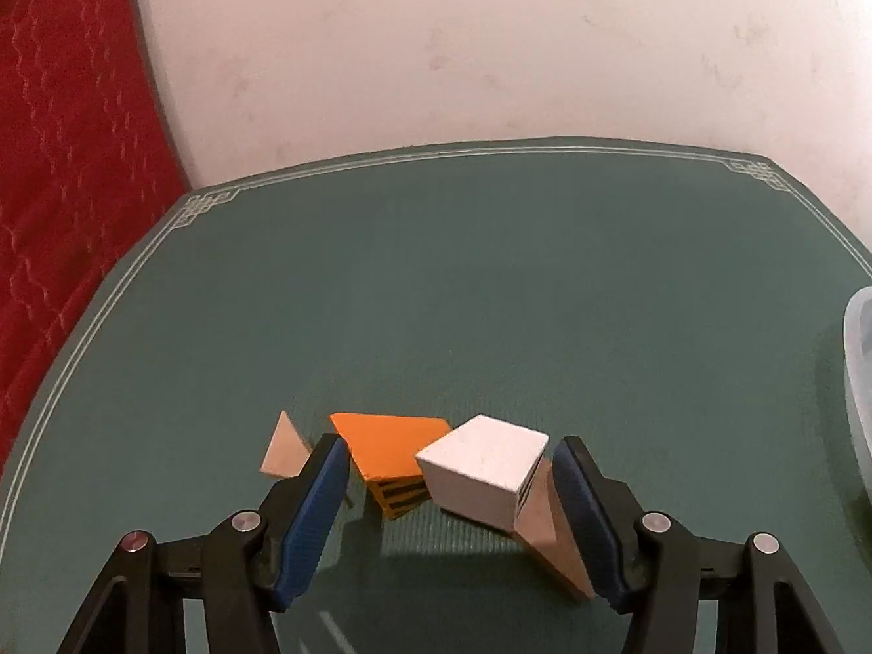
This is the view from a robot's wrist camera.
In this image, is the white cube narrower than 1 centimeter?
No

What's the camera depth reading for the small tan triangle seen at (289,452) in centimeters? Roughly is fine. Just the number.
14

What's the depth to the white cube in centimeters? Roughly is fine. Just the number.
11

